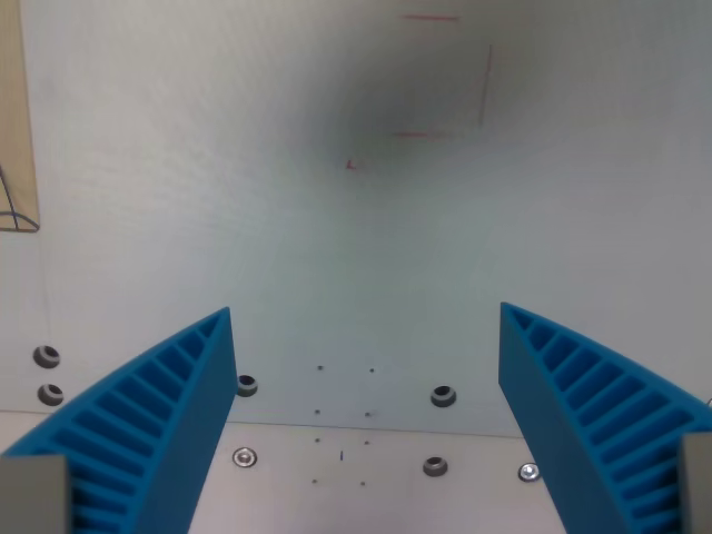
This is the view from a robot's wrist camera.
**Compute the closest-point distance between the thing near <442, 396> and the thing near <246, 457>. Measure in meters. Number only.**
0.138

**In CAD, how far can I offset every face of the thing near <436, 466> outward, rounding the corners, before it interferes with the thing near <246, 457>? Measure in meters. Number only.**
0.126

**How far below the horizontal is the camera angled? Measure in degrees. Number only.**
68

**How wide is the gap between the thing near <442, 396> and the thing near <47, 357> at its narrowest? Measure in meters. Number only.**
0.265

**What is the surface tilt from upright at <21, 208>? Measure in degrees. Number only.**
89

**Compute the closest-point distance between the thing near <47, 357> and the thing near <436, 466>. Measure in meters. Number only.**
0.275

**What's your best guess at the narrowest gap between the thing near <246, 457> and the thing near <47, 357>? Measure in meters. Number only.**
0.141

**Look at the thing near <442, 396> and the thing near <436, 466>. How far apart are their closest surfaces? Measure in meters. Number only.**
0.044

